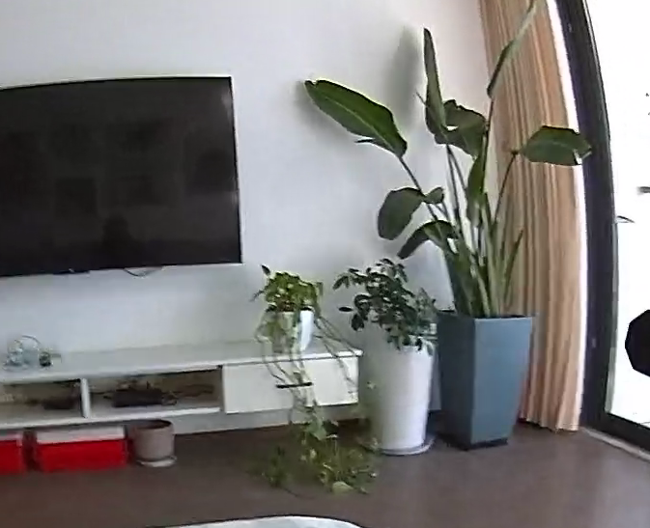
Give an estimate of the distance between the point at <309, 387> and the point at <207, 235>.
(1) 1.07 m
(2) 0.33 m
(3) 0.49 m
(4) 0.72 m
4
The point at <275, 56> is how far from the camera?
(1) 1.24 m
(2) 0.29 m
(3) 0.60 m
(4) 2.54 m
4
I'd like the distance from the camera to the point at <207, 235>.
(1) 1.35 m
(2) 2.35 m
(3) 0.77 m
(4) 0.44 m
2
how far is it the point at <611, 355> to the point at <65, 366>
(1) 1.33 m
(2) 2.48 m
2
